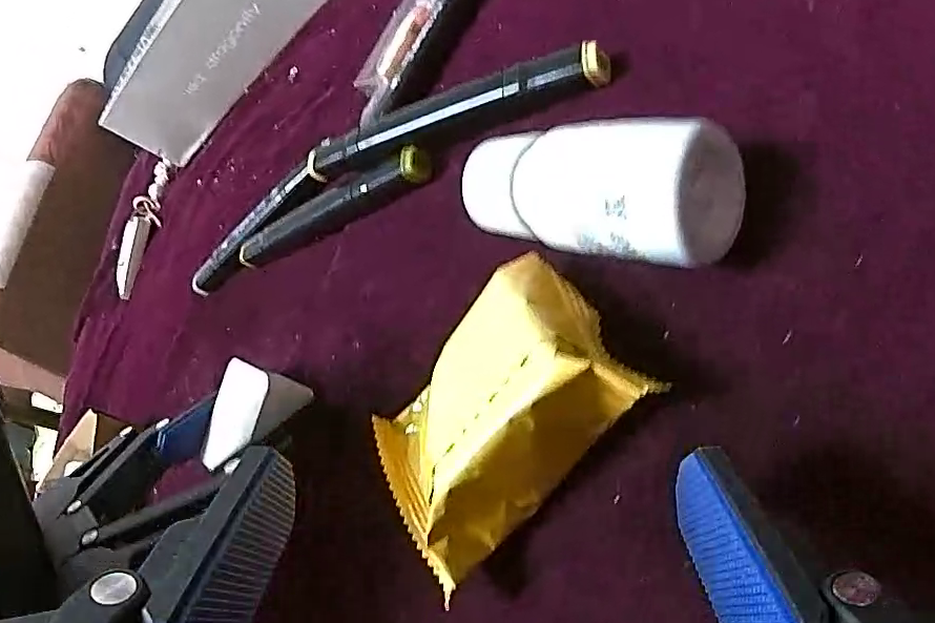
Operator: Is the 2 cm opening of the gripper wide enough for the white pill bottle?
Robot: Nope
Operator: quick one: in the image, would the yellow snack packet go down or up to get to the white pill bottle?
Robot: Up
